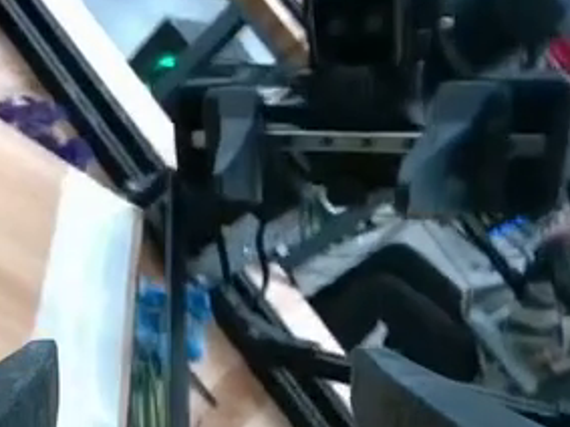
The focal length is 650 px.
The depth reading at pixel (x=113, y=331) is 0.9 feet.
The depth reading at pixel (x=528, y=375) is 5.7 feet.
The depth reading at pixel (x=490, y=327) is 6.0 feet.
